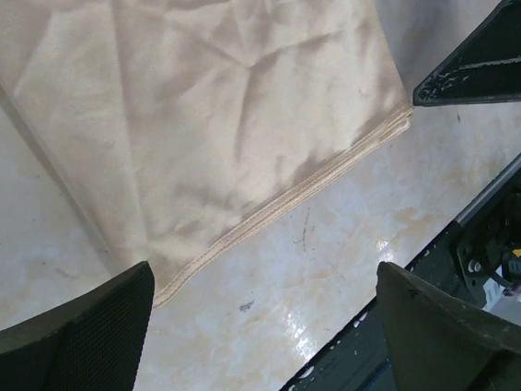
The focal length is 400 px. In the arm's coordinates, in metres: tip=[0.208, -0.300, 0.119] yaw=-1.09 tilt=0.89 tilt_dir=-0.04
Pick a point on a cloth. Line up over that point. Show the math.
Cloth: pixel (202, 105)
Going straight down, the gripper lands at: (172, 234)
Error right in the image ≈ 0.018 m
Error up in the image ≈ 0.076 m
Image right, in the arm's axes = (cos(yaw), sin(yaw)) = (cos(-1.09), sin(-1.09)) = (0.462, -0.887)
Image up, in the arm's axes = (-sin(yaw), cos(yaw)) = (0.887, 0.462)
Move = error right * image right + error up * image up = 0.018 * (0.462, -0.887) + 0.076 * (0.887, 0.462) = (0.076, 0.019) m
New position = tip + move = (0.208, -0.300) + (0.076, 0.019) = (0.284, -0.281) m
Distance to move = sqrt(0.076^2 + 0.019^2) = 0.078 m
Lined up before the move (within 0.02 m)? 0.078 >= 0.02, so no
